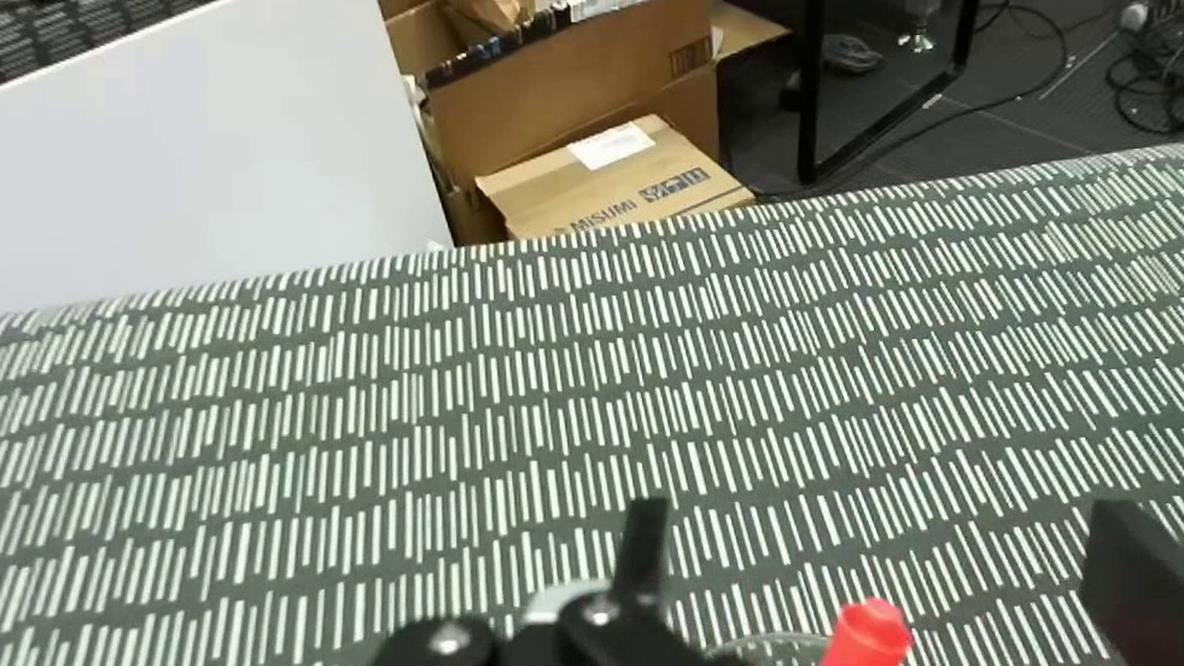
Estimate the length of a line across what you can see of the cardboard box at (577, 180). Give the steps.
Physical span ≈ 29.3 cm
Endpoints: (484, 196), (708, 158)
Span in the image = √((708 - 484)² + (196 - 158)²) = 227 px
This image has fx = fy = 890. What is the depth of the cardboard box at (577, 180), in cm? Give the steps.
Depth = focal length × physical span / span in the image = 890 × 29.3 / 227 = 114.9 cm
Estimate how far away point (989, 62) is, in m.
1.677
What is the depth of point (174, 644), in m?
0.329
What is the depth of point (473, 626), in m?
0.114
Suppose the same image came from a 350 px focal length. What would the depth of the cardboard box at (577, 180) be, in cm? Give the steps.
Depth = focal length × physical span / span in the image = 350 × 29.3 / 227 = 45.2 cm
